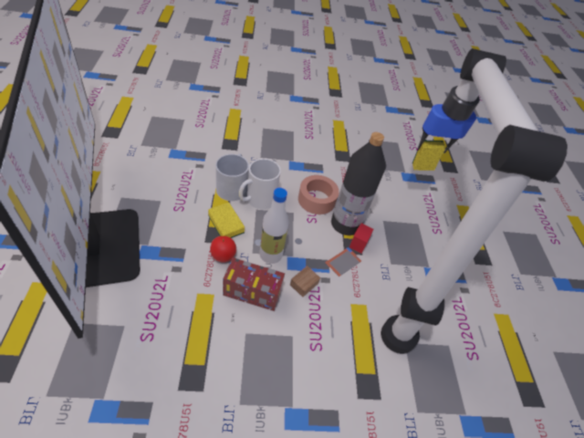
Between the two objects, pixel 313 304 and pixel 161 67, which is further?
pixel 161 67

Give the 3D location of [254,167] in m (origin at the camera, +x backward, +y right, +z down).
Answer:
(-1.109, -0.104, -0.141)

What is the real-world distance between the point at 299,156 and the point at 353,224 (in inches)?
13.38

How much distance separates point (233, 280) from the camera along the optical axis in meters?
0.896

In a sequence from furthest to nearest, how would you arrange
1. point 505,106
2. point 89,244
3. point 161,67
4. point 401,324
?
point 161,67 → point 89,244 → point 401,324 → point 505,106

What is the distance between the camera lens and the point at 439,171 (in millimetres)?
1346

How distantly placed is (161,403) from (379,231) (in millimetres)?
692

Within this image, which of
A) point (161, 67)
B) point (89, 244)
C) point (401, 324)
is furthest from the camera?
point (161, 67)

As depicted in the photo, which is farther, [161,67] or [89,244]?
[161,67]

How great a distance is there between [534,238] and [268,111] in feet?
3.088

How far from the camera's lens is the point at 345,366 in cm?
88.1

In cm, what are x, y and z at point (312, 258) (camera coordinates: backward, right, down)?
(-105.3, 5.3, 10.3)

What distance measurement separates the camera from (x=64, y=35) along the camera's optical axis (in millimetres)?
841

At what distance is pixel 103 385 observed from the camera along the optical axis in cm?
79.5

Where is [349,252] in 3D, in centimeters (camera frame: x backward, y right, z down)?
(-108.0, 15.2, 8.9)

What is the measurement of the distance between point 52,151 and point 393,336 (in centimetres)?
76.1

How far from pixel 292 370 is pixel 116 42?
143.4 cm

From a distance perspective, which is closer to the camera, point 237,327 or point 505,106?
point 505,106

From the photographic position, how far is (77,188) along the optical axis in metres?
0.794

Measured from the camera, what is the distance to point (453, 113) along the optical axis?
3.027 ft

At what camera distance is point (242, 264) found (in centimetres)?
92.6

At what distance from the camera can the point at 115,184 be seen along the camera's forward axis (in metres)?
1.128

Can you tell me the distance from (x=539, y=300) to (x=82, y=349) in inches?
43.42
